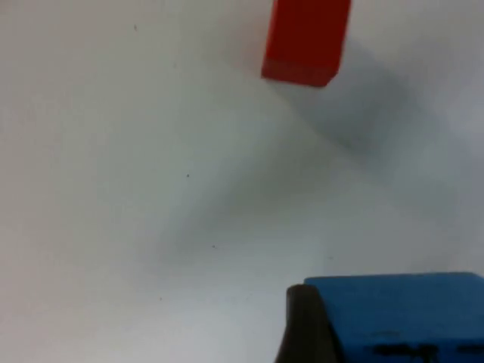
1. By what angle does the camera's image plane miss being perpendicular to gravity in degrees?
4
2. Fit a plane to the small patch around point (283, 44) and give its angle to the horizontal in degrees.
6
